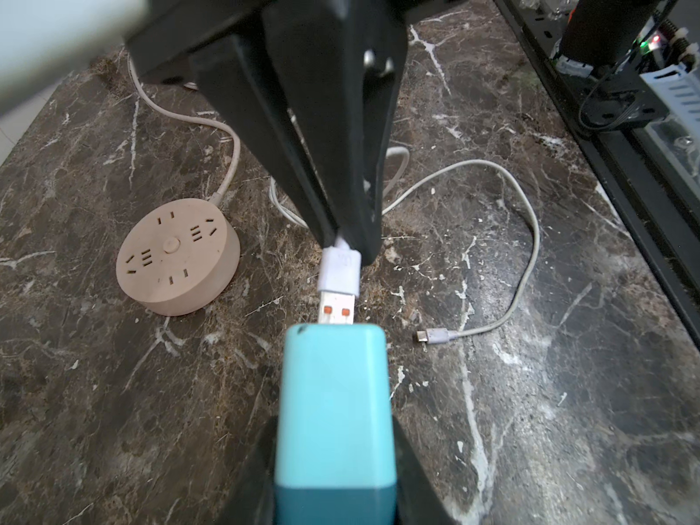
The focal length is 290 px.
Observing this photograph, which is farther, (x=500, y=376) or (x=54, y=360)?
(x=54, y=360)

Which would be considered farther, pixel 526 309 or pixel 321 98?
pixel 526 309

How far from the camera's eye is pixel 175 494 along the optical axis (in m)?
0.188

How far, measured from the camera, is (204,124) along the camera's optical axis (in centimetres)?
37.0

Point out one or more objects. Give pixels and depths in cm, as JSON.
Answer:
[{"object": "round pink power strip", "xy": [178, 257], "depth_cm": 24.0}, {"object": "teal cube adapter", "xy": [335, 400], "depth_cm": 6.6}]

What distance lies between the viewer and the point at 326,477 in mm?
62

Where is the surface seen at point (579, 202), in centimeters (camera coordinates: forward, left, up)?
(26.9, -19.8, 4.9)

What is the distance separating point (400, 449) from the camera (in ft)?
0.254

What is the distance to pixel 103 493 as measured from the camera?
19.1 cm

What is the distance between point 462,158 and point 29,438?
1.422ft

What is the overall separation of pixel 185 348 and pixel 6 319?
19.7 cm

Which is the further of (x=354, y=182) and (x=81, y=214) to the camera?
(x=81, y=214)

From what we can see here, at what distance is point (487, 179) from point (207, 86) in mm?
271

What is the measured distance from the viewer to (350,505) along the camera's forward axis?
6.1 centimetres

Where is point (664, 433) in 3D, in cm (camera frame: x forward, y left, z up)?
(18.9, -18.7, -9.6)

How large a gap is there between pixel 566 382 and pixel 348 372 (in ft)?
0.669

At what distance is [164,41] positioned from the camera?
77 millimetres

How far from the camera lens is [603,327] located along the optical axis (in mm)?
219
